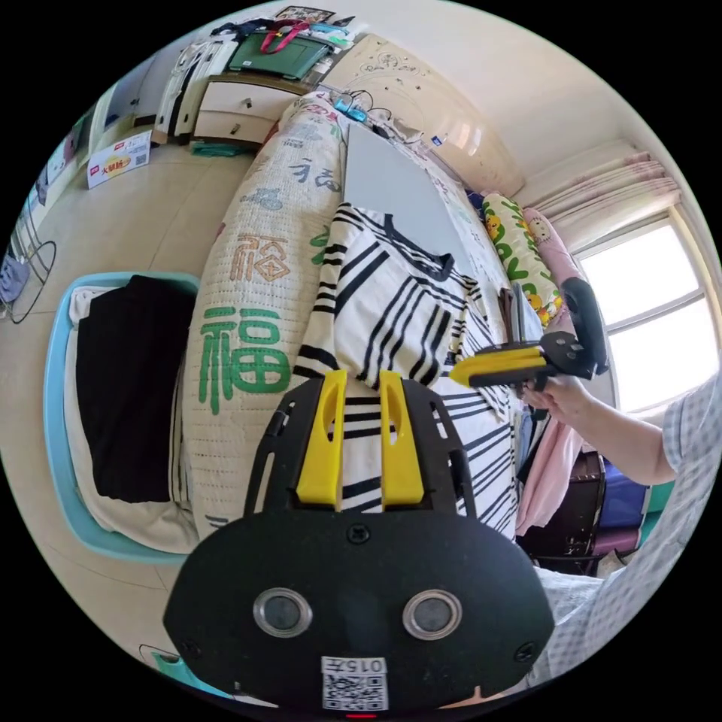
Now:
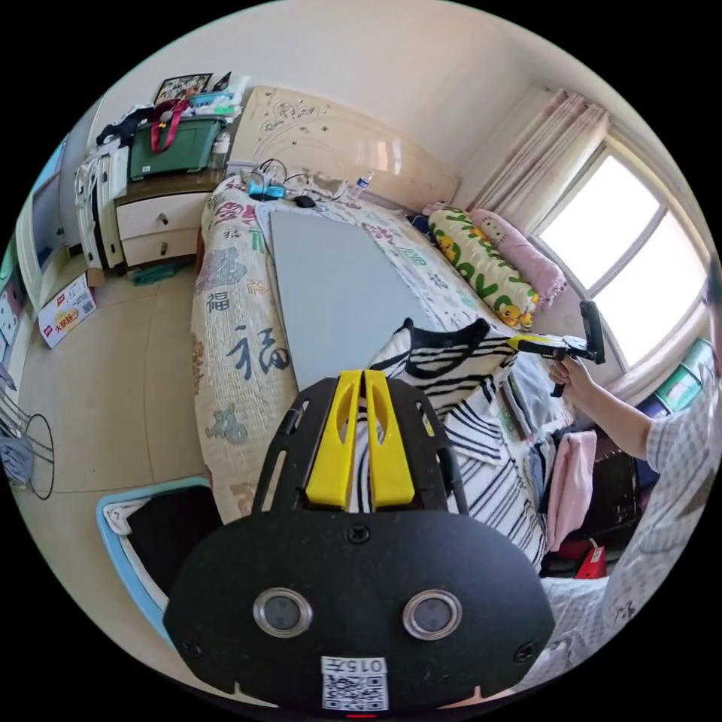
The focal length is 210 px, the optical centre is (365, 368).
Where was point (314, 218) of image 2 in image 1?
[387, 146]
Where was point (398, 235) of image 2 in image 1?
[453, 194]
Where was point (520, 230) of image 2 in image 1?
[564, 242]
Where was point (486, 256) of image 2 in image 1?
[527, 246]
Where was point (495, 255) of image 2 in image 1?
[535, 250]
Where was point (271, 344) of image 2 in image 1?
[328, 177]
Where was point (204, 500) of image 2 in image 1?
[184, 300]
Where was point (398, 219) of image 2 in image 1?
[457, 186]
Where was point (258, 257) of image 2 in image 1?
[333, 139]
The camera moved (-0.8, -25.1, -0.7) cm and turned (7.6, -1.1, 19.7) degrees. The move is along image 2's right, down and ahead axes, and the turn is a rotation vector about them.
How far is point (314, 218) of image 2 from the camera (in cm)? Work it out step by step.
Match in image 1: (387, 146)
Lens distortion: too large to triangulate
Estimated depth ≈ 74.2 cm
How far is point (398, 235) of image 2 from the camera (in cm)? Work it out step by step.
Match in image 1: (453, 194)
Lens distortion: too large to triangulate
Estimated depth ≈ 106.3 cm
